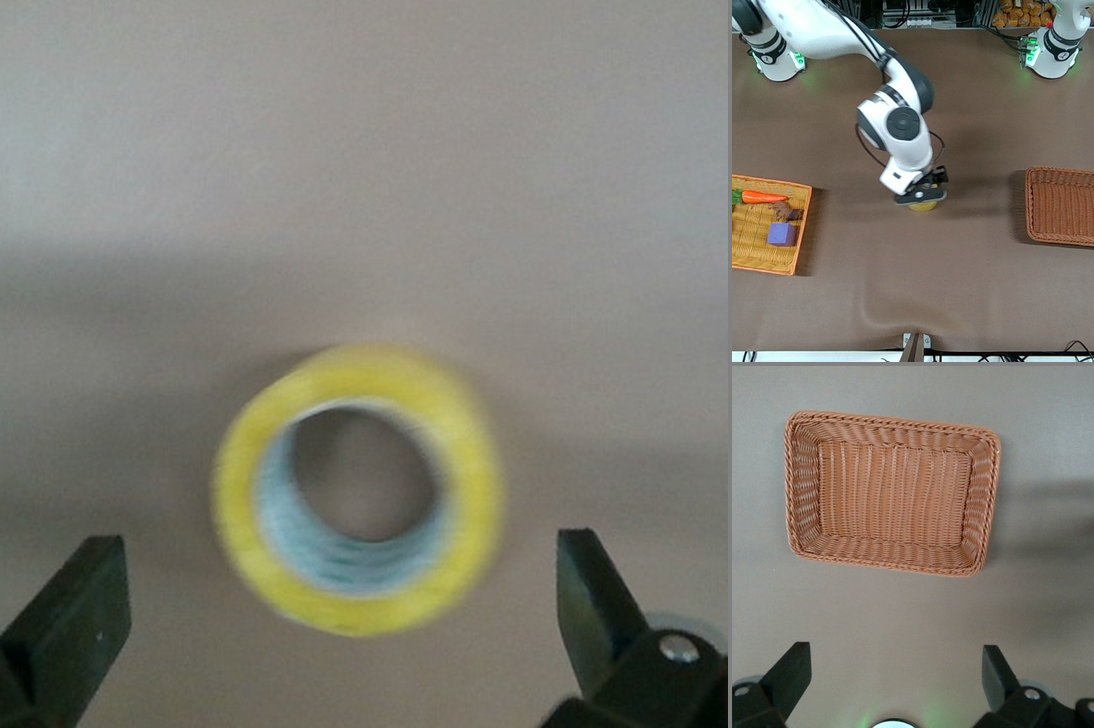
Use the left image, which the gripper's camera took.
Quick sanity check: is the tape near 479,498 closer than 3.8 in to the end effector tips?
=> No.
